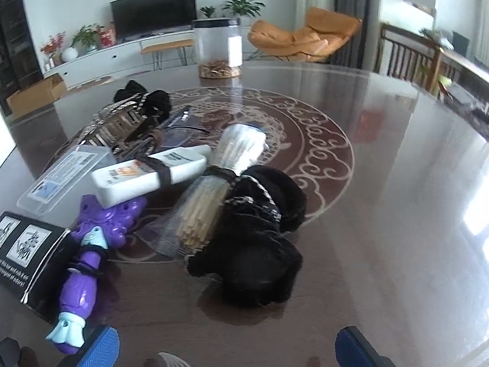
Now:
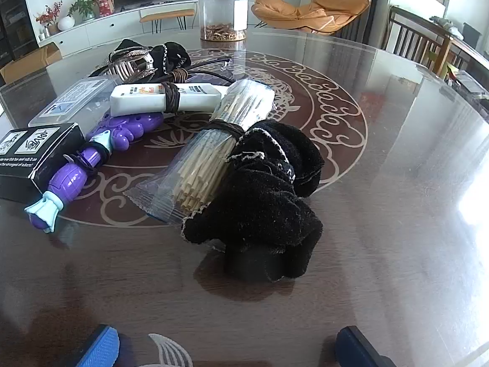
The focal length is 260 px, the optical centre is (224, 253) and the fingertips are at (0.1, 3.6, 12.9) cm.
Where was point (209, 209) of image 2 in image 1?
[207, 248]
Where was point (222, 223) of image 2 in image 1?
[217, 259]
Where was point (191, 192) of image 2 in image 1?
[192, 232]
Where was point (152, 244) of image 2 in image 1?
[161, 277]
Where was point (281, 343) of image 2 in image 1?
[273, 358]
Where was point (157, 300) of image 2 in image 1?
[167, 324]
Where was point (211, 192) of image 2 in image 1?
[209, 232]
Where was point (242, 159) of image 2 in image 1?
[234, 203]
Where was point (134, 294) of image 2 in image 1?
[147, 319]
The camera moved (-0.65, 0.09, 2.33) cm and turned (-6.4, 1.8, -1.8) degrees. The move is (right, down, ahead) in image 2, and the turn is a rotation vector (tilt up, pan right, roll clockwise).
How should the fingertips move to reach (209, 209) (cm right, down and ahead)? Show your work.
Match in image 1: (207, 248)
Lens distortion: small
Without the rotation = (207, 248) rotated by (6.4, -1.8, 1.8) degrees = (199, 218)
Disparity in x = 199 − 209 = -10 px
Pixels from centre = 199 − 224 = -25 px
Depth = (focal length × move right − pixels from centre × move ahead) ÷ disparity = (260 × (-0.65) − (-25) × 2.33) ÷ (-10) = (-169 − (-58.25)) ÷ (-10) = -110.75 ÷ (-10) = 11.1 cm
Right of the camera = (x − centre x) × depth ÷ focal length = (209 − 224) × 11.1 ÷ 260 = -0.6 cm
Down from the camera = (y − centre y) × depth ÷ focal length = (209 − 253) × 11.1 ÷ 260 = -1.9 cm
Offset = (right, down, depth) − fingertips = (-0.6, -1.9, 11.1) − (0.1, 3.6, 12.9) = (-0.7, -5.5, -1.8) cm
Would the fingertips close on that exact spot? no
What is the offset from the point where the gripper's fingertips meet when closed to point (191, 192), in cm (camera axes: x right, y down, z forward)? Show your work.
Match in image 1: (192, 232)
Lens distortion: small
Without the rotation = (192, 232) rotated by (6.4, -1.8, 1.8) degrees = (184, 201)
Disparity in y = 201 − 192 = 9 px, too small to triangulate
Estimated depth ≈ 13.2 cm
Right of the camera = (x − centre x) × depth ÷ focal length = (191 − 224) × 13.2 ÷ 260 = -1.7 cm
Down from the camera = (y − centre y) × depth ÷ focal length = (192 − 253) × 13.2 ÷ 260 = -3.1 cm
Offset = (right, down, depth) − fingertips = (-1.7, -3.1, 13.2) − (0.1, 3.6, 12.9) = (-1.8, -6.7, 0.3) cm
Would the fingertips close on that exact spot? no
